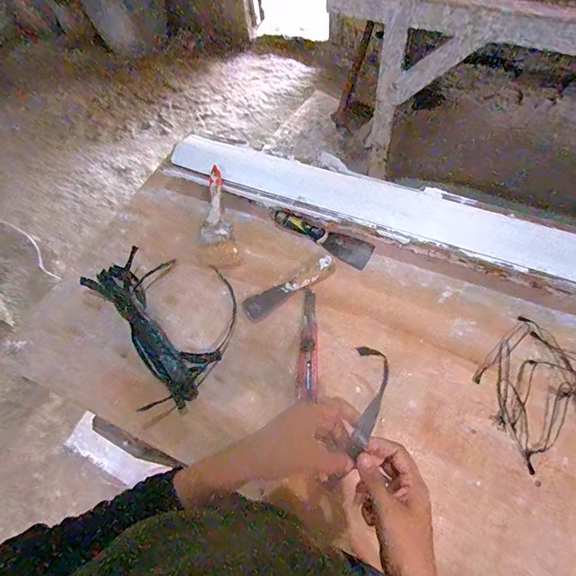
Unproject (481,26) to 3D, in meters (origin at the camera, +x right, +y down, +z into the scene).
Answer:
(0.567, -0.765, 1.089)

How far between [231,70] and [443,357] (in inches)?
91.20

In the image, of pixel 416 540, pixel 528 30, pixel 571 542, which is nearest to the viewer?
pixel 416 540

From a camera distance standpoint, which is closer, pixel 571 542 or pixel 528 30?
pixel 571 542

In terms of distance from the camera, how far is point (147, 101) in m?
2.210

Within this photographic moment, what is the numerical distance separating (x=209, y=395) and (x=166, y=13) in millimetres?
2520

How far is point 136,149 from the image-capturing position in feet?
6.621

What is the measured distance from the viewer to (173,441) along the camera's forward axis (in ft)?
1.721

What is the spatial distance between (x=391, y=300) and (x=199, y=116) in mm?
2000

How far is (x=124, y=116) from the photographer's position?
2220mm

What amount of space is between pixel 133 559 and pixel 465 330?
51.9cm

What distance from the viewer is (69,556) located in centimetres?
30.0

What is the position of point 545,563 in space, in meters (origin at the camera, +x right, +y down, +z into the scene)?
(0.305, 0.326, 0.441)

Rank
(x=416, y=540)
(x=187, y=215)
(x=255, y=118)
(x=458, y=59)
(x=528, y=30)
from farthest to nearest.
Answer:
(x=255, y=118) > (x=458, y=59) > (x=528, y=30) > (x=187, y=215) > (x=416, y=540)

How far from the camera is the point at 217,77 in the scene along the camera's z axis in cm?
229.4

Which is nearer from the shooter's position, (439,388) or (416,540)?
(416,540)

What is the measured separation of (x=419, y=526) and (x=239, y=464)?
0.578 feet

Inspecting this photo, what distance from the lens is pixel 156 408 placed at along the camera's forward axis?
1.770ft

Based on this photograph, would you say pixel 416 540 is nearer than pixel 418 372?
Yes

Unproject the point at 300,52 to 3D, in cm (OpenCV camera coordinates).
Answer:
(7.8, -141.3, 223.3)

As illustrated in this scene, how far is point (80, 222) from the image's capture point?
1845 mm

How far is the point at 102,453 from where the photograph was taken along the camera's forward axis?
128.6cm

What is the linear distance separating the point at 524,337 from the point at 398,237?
0.245 m
